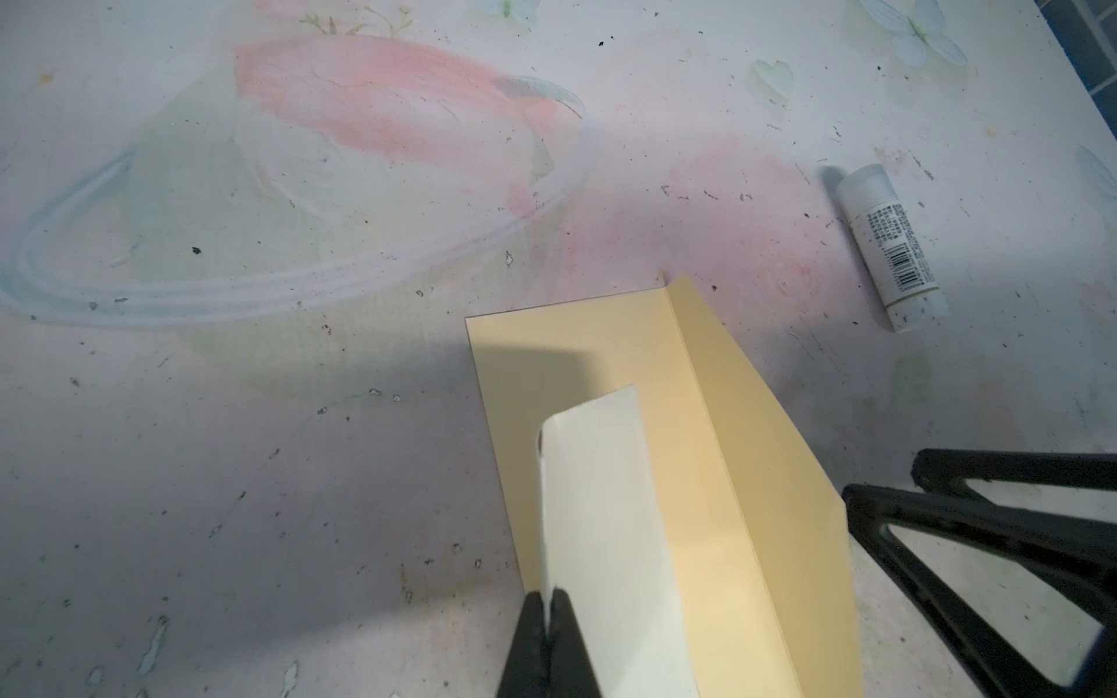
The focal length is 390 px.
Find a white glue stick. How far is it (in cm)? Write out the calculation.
Pixel: (909, 292)
Opposite edges: (857, 170), (923, 322)
Size in the image = √((923 − 857)² + (322 − 170)²) = 166 px
Actual size ≈ 9.7 cm
Depth = focal length × actual size / size in the image = 390 × 9.7 / 166 = 22.8 cm
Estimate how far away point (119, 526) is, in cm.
14.1
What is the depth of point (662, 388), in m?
0.200
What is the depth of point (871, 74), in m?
0.312
